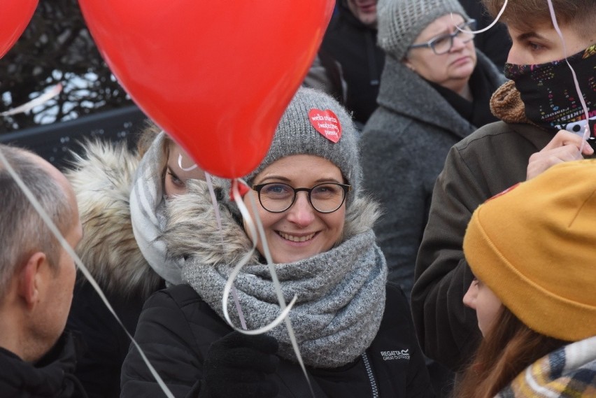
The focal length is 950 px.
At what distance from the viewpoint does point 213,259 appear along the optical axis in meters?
2.43

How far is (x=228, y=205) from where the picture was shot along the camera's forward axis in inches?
101

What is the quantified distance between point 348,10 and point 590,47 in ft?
7.39

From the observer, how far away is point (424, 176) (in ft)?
11.8

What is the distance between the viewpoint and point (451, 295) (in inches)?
90.2

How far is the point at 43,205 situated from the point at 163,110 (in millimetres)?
290

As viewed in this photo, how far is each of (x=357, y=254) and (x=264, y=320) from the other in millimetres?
386

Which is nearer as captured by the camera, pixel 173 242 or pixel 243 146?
pixel 243 146

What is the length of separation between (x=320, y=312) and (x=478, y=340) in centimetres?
42

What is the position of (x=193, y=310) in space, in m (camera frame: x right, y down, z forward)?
(-0.26, 0.28, 2.40)

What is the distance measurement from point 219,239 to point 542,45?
94 cm

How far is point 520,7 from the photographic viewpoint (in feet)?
7.39

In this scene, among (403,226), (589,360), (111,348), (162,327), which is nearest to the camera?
(589,360)

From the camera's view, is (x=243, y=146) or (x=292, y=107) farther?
(x=292, y=107)

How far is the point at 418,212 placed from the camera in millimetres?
3543

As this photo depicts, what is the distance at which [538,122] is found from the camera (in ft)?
7.65

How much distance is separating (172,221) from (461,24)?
5.66ft

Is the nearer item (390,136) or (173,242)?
(173,242)

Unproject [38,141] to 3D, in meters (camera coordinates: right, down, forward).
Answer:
(-1.22, -0.27, 4.48)

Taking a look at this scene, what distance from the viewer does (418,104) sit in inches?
147

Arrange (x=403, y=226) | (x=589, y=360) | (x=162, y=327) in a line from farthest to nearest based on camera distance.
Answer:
(x=403, y=226)
(x=162, y=327)
(x=589, y=360)

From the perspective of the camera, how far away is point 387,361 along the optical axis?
2.54 metres

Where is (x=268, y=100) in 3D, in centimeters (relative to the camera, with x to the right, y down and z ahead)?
(-6, -19, 183)
